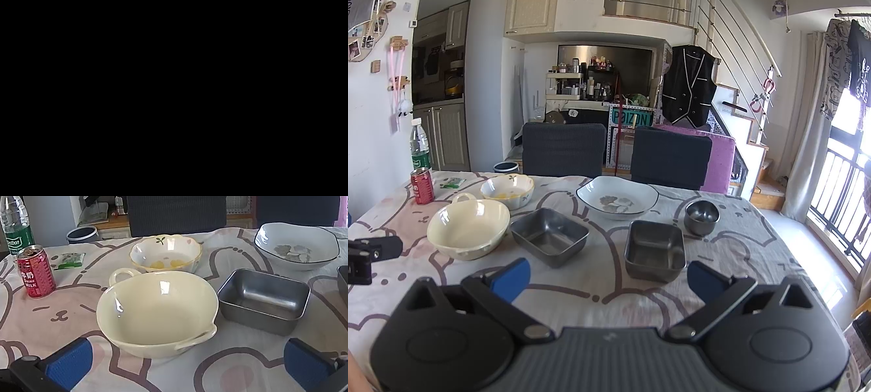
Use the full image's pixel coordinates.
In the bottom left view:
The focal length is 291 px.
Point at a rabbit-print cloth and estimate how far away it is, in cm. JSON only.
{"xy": [42, 323], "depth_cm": 46.8}
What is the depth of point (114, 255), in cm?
67.5
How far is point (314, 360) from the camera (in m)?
0.111
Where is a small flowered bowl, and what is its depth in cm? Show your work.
Pixel: (166, 255)
Opposite edges: (130, 253), (201, 253)
Size in the image = 201 - 130 = 71 px
True size: about 14.9 cm
Distance = focal length * true size / size in the image = 291 * 14.9 / 71 = 61.1 cm
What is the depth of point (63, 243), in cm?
231.8
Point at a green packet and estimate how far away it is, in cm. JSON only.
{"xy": [68, 259], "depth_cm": 66.9}
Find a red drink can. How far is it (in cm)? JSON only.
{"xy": [35, 271], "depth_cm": 51.4}
